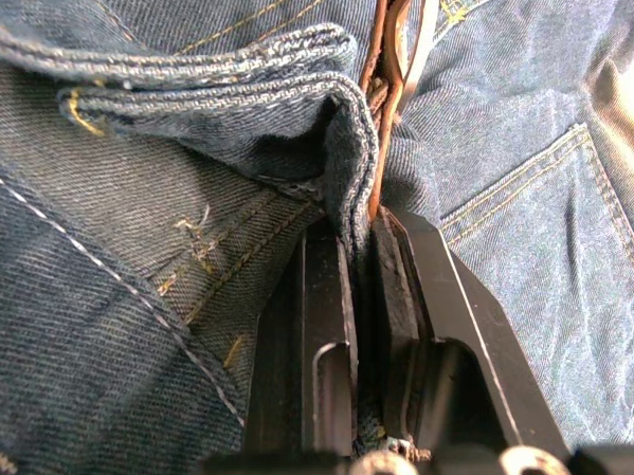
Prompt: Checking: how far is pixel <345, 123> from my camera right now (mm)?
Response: 76 millimeters

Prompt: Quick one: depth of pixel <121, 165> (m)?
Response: 0.086 meters

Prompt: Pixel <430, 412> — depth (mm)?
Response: 63 millimeters

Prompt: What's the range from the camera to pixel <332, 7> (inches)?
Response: 4.3 inches

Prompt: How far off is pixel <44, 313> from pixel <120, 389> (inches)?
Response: 0.8 inches

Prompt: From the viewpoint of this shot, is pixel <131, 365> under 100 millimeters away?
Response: yep

